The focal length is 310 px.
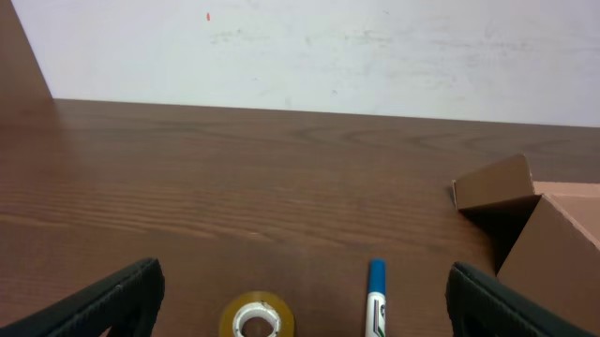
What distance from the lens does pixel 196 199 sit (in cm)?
37.2

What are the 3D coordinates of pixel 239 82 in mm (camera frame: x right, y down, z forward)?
(-120, -164, 579)

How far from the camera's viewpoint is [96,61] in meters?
0.581

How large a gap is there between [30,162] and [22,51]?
0.286 meters

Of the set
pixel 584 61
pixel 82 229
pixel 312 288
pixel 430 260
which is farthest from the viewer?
pixel 584 61

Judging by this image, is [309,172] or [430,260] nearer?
[430,260]

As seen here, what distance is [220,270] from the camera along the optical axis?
286mm

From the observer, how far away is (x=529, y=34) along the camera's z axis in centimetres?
49.3

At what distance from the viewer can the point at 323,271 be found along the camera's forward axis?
28.8cm

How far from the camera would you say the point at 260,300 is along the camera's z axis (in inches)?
9.45

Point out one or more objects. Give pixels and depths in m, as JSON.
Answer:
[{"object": "white wall", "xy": [309, 47], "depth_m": 0.532}, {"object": "blue marker", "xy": [375, 299], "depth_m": 0.248}]

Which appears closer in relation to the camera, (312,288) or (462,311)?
(462,311)

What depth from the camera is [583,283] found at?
0.187m

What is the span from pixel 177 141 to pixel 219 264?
27.4 centimetres

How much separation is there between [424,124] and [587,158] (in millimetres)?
251

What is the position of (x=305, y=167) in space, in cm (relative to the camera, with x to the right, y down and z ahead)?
(0.3, -0.3, 43.9)

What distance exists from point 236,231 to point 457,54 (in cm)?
46.7

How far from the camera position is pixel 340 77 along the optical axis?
1.824ft
